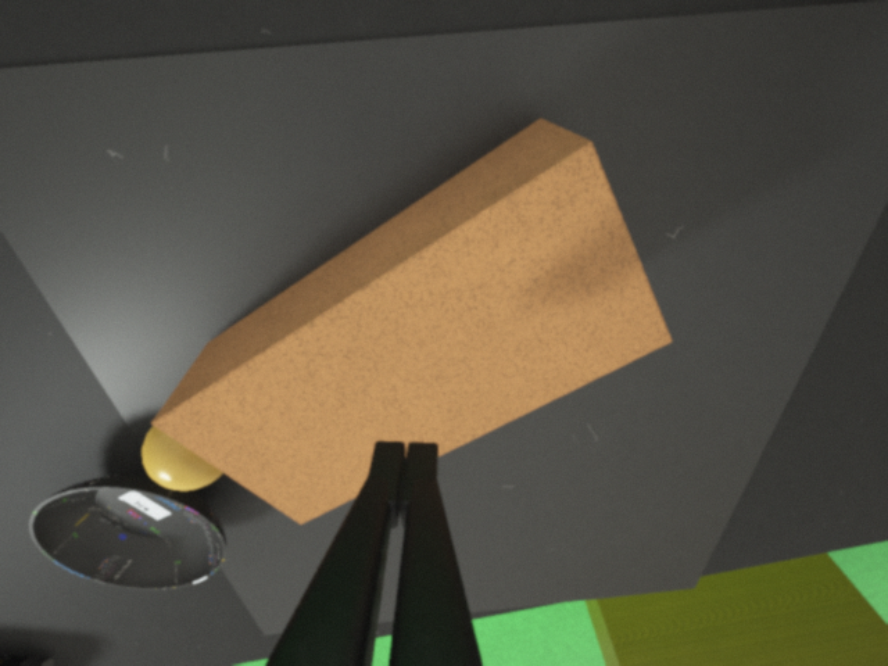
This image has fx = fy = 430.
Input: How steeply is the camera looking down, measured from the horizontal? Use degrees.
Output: 57
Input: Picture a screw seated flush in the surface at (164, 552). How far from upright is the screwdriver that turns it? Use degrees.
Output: 43
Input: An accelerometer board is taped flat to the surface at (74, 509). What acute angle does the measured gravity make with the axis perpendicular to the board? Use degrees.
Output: 44
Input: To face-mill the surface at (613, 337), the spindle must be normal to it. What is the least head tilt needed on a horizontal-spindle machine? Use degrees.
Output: 90
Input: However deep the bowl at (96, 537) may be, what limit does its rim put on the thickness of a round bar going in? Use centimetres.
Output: 10.0
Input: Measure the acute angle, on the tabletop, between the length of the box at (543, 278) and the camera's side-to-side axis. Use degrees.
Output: 32
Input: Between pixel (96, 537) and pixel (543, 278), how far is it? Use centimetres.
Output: 32.2
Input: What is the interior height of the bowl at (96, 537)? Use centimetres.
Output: 2.3
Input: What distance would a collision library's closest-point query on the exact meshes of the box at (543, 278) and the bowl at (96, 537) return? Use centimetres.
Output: 6.9
